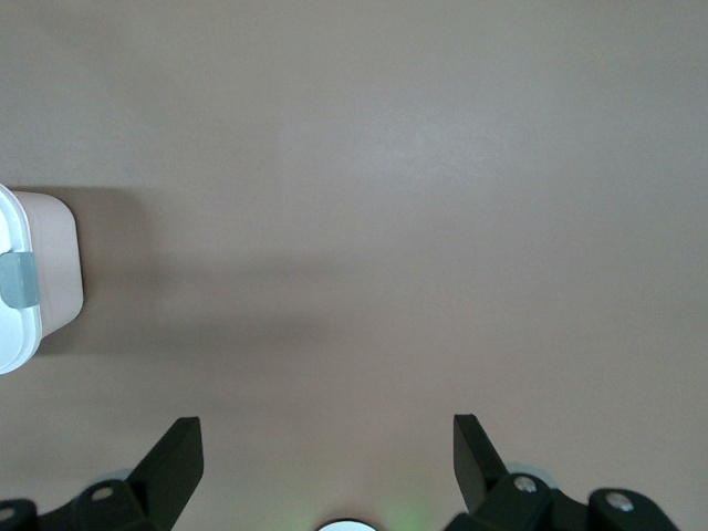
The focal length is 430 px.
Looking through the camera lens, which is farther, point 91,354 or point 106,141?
point 91,354

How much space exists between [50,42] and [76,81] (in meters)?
0.06

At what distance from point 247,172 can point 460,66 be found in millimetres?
332

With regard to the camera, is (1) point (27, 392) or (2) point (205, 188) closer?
(2) point (205, 188)

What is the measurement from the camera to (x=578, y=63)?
1.929 feet

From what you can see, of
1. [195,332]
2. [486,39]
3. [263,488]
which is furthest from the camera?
[263,488]

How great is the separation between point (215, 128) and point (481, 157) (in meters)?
0.38

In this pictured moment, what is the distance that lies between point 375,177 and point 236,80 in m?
0.23

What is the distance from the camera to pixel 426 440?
2.235 ft

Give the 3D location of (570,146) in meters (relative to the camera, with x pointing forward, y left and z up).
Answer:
(0.606, -0.304, 0.172)

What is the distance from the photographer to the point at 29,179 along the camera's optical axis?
0.61 metres

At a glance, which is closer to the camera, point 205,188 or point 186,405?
point 205,188

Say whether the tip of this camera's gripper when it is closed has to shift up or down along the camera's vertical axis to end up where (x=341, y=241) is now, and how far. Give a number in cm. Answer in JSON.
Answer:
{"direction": "up", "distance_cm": 9.7}

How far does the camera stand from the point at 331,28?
1.903 feet

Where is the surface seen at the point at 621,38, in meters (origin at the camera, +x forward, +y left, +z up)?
(0.582, -0.363, 0.315)

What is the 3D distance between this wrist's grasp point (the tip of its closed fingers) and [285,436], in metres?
0.57

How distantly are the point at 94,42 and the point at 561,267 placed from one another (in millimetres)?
735

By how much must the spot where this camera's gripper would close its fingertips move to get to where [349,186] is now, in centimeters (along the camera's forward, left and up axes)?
(45.2, 0.0, 17.6)

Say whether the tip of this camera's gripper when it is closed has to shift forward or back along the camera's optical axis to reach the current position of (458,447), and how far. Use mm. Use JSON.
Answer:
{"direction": "back", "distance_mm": 20}

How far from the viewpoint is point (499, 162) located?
61.0 cm

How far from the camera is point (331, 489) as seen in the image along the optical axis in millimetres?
695

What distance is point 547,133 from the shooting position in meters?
0.60

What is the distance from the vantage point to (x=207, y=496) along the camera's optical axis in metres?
0.70

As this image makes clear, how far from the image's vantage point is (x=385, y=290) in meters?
0.64

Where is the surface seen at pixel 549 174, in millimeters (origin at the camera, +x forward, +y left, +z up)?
(613, -277, 134)

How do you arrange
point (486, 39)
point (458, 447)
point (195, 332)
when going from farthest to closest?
point (195, 332), point (486, 39), point (458, 447)

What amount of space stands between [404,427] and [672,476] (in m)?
0.45
